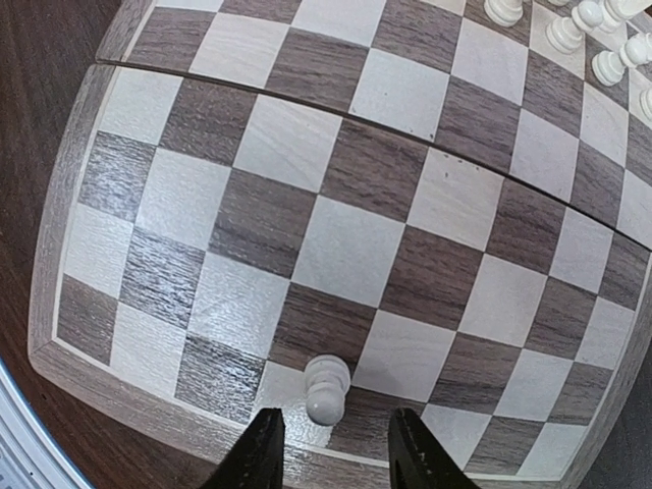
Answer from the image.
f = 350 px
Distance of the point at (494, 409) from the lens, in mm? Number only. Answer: 116
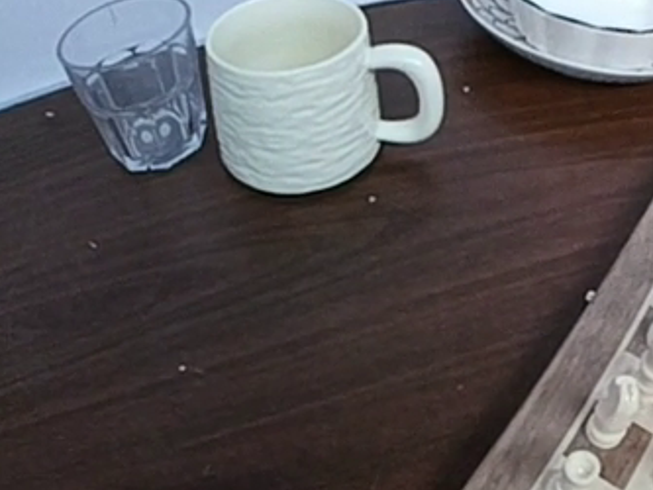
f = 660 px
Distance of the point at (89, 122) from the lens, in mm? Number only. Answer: 465
